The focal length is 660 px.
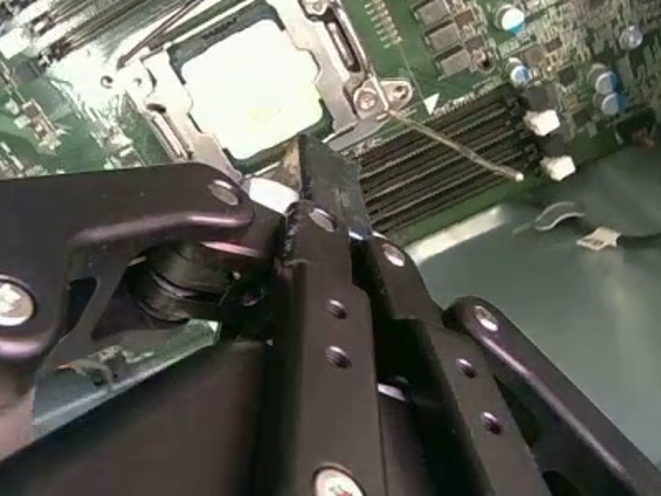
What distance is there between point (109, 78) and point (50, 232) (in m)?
0.175

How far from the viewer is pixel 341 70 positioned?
237 millimetres

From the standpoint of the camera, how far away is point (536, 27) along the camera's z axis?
24.1cm

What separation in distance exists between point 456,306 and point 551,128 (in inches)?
5.64

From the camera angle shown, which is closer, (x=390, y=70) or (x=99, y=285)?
(x=99, y=285)

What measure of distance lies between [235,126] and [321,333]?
170 mm

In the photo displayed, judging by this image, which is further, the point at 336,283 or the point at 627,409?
the point at 627,409

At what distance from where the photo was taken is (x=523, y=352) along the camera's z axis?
0.116m

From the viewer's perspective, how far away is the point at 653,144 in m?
0.254

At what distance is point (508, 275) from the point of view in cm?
25.0

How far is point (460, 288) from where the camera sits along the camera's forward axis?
0.257 metres

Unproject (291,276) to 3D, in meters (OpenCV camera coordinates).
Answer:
(-0.006, 0.004, 0.099)

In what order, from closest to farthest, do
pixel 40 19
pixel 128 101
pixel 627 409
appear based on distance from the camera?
pixel 627 409, pixel 40 19, pixel 128 101

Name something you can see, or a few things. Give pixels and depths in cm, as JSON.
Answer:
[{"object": "bright square", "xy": [252, 90], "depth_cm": 23.6}]

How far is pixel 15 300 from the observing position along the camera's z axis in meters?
0.067

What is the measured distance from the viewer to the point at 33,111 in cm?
24.1

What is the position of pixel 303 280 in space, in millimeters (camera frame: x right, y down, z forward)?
(-4, 5, 96)

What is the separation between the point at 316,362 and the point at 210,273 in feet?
0.118
